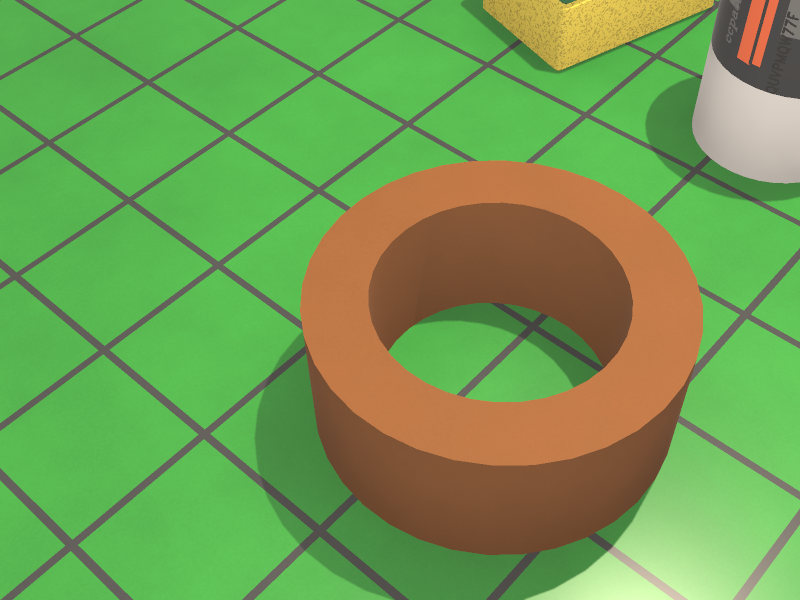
Compute the depth of point <524, 62> in camera coordinates. Tell me briefly. Close to 455 mm.
Out of point <474, 570> and point <799, 352>, which is closer in? Tell me briefly. Should be point <474, 570>.
What distance is there between point <799, 352> and point <524, 62>? Tell me briefly. They're about 177 mm apart.
